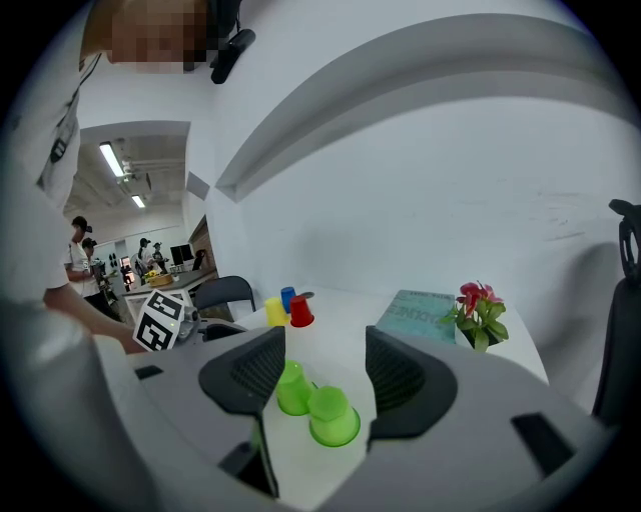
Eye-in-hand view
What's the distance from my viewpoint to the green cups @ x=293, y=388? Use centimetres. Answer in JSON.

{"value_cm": 17.2}

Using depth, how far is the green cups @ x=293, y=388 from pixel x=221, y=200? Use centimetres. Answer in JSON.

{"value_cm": 127.7}

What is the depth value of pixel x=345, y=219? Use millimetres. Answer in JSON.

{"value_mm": 530}

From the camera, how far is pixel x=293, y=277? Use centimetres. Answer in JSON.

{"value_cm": 80.9}

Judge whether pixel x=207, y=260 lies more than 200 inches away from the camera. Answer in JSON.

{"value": false}

